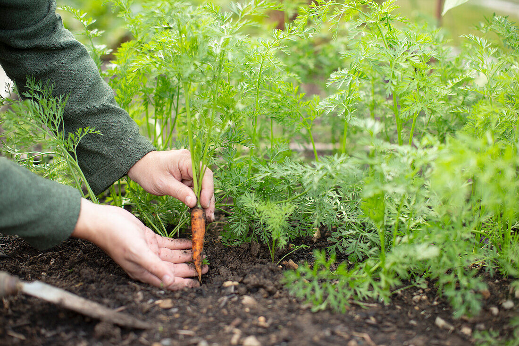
### What's your best estimate of how long the orange carrot located at (x=197, y=237) is in inches? Reply in plain English.
around 3.7 in

### How far would I have to move to get from the orange carrot located at (x=197, y=237) to the sweater cuff located at (x=120, y=164) in a straight line in inches? Reply in plain English.
Looks like 6.2 in.

